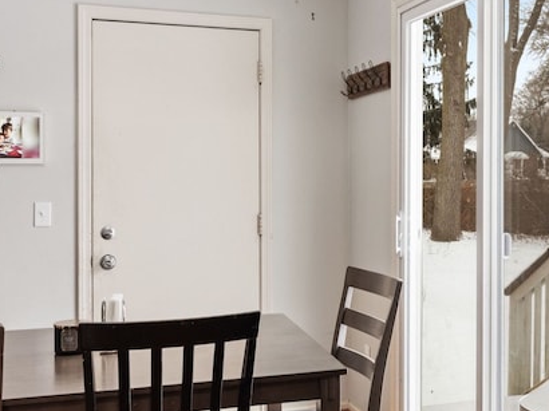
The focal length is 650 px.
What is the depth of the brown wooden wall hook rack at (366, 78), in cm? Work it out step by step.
Endpoints: (341, 91), (391, 77)
Actual span ≈ 27.0 cm
Span in pixels = √((391 - 341)² + (91 - 77)²) = 52 px
Distance = focal length · actual span / span in pixels = 650 · 27.0 / 52 = 337.5 cm
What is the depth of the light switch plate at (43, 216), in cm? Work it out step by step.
Endpoints: (42, 201), (42, 228)
Actual span ≈ 12.8 cm
Span in pixels = 228 - 201 = 27 px
Distance = focal length · actual span / span in pixels = 650 · 12.8 / 27 = 308.1 cm
